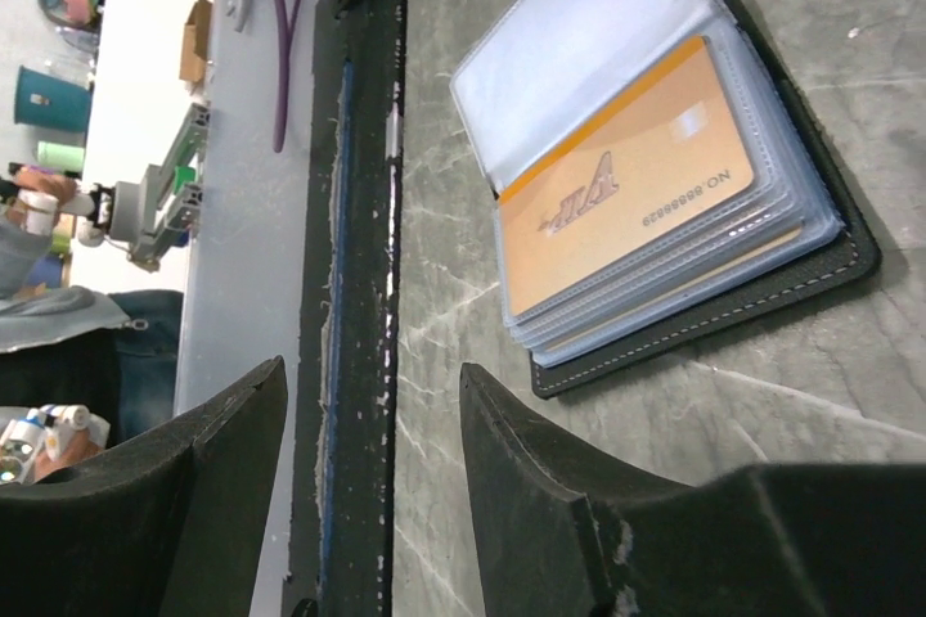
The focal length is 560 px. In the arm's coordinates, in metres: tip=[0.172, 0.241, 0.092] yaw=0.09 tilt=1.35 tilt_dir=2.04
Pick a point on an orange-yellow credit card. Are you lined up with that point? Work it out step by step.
Orange-yellow credit card: at (651, 163)
Going straight down, the gripper lands at: (563, 391)
Error right in the picture ≈ 0.047 m
Error up in the picture ≈ 0.059 m
Picture right, in the arm's axes = (cos(yaw), sin(yaw)) = (cos(0.09), sin(0.09)) = (0.996, 0.090)
Picture up, in the arm's axes = (-sin(yaw), cos(yaw)) = (-0.090, 0.996)
Move = error right · picture right + error up · picture up = 0.047 · (0.996, 0.090) + 0.059 · (-0.090, 0.996) = (0.042, 0.063) m
New position = tip + move = (0.172, 0.241) + (0.042, 0.063) = (0.214, 0.304) m
Length of the move = √(0.042² + 0.063²) = 0.076 m
Lined up (within 0.02 m)? 0.076 ≥ 0.02, so no
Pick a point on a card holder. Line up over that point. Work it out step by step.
Card holder: at (844, 262)
Going straight down, the gripper lands at: (563, 391)
Error right in the picture ≈ 0.082 m
Error up in the picture ≈ 0.021 m
Picture right, in the arm's axes = (cos(yaw), sin(yaw)) = (cos(0.09), sin(0.09)) = (0.996, 0.090)
Picture up, in the arm's axes = (-sin(yaw), cos(yaw)) = (-0.090, 0.996)
Move = error right · picture right + error up · picture up = 0.082 · (0.996, 0.090) + 0.021 · (-0.090, 0.996) = (0.080, 0.028) m
New position = tip + move = (0.172, 0.241) + (0.080, 0.028) = (0.252, 0.269) m
Length of the move = √(0.080² + 0.028²) = 0.085 m
Lined up before moving (within 0.02 m)? 0.085 ≥ 0.02, so no
